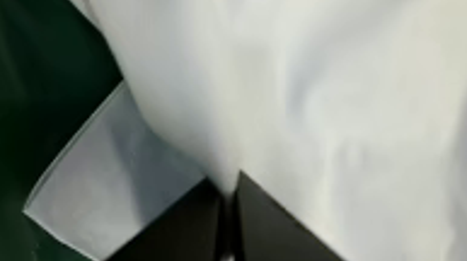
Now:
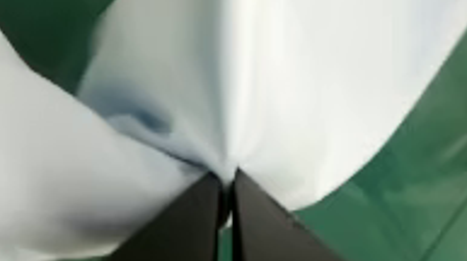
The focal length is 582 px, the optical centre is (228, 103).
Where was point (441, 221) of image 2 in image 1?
out of view
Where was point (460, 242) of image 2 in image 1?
out of view
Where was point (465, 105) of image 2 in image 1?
out of view
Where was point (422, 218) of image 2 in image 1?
out of view
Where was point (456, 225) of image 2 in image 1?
out of view
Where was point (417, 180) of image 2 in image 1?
out of view
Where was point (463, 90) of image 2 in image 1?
out of view
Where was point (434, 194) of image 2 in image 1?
out of view
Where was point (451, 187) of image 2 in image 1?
out of view
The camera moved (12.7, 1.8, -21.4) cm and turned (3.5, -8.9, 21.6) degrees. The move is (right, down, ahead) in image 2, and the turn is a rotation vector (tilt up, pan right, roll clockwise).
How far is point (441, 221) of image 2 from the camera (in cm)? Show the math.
Same point in image 1: out of view, so can't triangulate
Depth ~ 60.4 cm
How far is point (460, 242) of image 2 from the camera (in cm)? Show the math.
Same point in image 1: out of view, so can't triangulate
Depth ~ 60.9 cm
